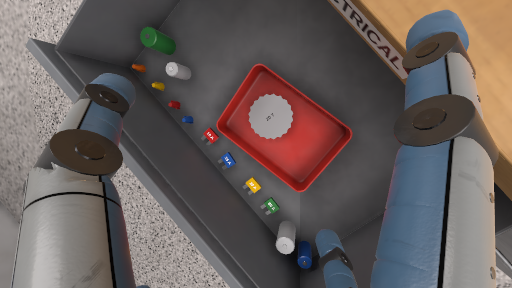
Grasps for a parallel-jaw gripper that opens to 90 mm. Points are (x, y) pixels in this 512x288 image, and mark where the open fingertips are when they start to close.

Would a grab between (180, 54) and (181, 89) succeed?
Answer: Yes

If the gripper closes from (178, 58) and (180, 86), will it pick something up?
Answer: Yes

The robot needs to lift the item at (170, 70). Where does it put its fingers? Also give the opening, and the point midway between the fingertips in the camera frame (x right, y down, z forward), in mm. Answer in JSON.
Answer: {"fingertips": [[178, 84], [183, 59]], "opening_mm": 48, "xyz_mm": [-146, -140, 404]}

